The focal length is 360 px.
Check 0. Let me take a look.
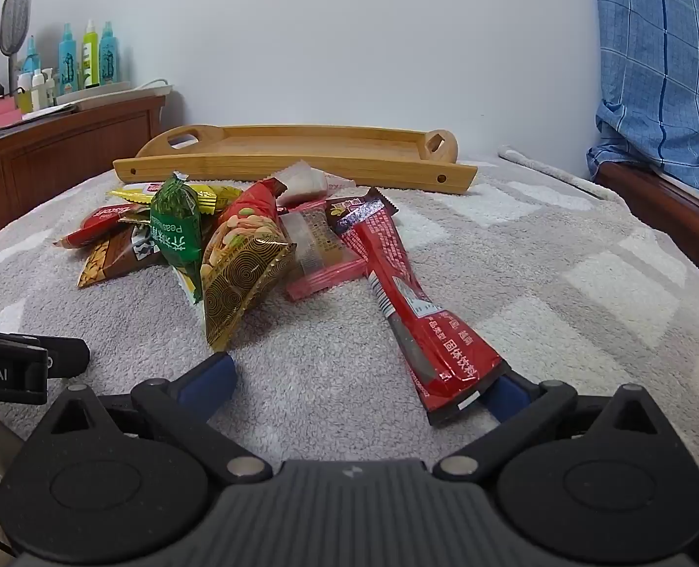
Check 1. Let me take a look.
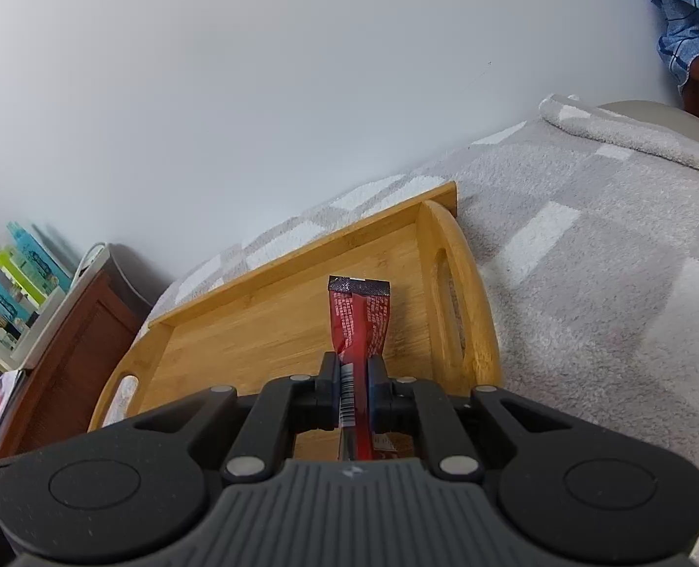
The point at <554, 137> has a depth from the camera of three hundred eleven millimetres.
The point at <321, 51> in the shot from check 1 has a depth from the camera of three hundred seventy-four millimetres.
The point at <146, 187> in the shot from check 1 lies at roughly five hundred twenty-one millimetres from the camera.
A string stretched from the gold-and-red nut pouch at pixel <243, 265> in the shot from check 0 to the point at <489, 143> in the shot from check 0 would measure six hundred eighty-eight millimetres.
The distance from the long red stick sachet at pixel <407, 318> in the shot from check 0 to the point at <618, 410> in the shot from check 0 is one hundred one millimetres.
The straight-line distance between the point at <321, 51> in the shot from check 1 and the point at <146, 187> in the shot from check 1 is three hundred fifty-five millimetres.
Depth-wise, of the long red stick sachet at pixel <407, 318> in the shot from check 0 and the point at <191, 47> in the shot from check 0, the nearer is the long red stick sachet at pixel <407, 318> in the shot from check 0.
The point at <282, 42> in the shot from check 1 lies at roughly three hundred sixty-eight millimetres from the camera.
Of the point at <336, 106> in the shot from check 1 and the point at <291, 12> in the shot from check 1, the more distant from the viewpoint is the point at <336, 106> in the shot from check 1.
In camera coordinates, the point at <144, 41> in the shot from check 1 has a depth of three hundred fifty-eight millimetres.
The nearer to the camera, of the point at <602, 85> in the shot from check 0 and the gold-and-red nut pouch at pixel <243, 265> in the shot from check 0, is the gold-and-red nut pouch at pixel <243, 265> in the shot from check 0.
